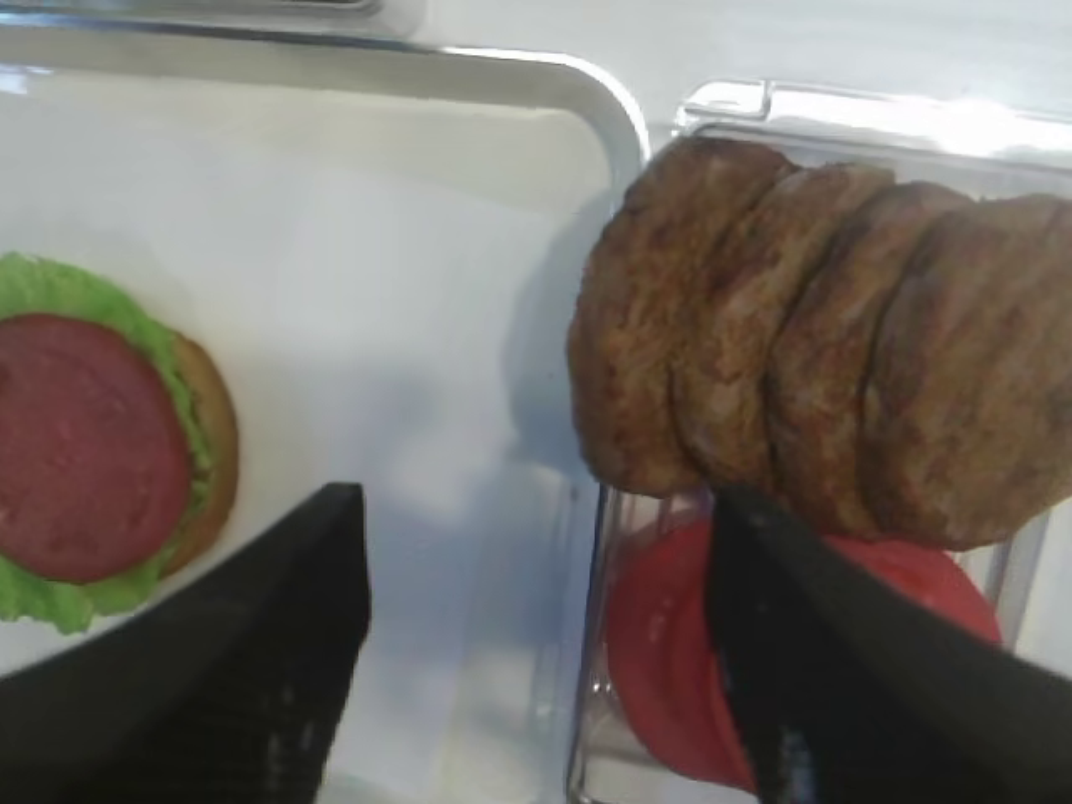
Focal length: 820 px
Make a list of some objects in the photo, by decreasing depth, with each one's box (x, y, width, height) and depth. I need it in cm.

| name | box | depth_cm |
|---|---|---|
| silver metal tray | [0, 17, 647, 787] | 25.9 |
| green lettuce leaf | [0, 255, 213, 378] | 25.5 |
| red tomato slice | [605, 521, 115, 258] | 23.5 |
| red tomato slice | [668, 576, 86, 213] | 22.9 |
| red tomato slice | [824, 536, 178, 107] | 22.8 |
| brown burger patty | [861, 196, 211, 353] | 19.1 |
| brown burger patty | [672, 164, 221, 327] | 18.5 |
| brown burger patty | [765, 183, 205, 353] | 18.4 |
| brown burger patty | [568, 137, 223, 359] | 17.3 |

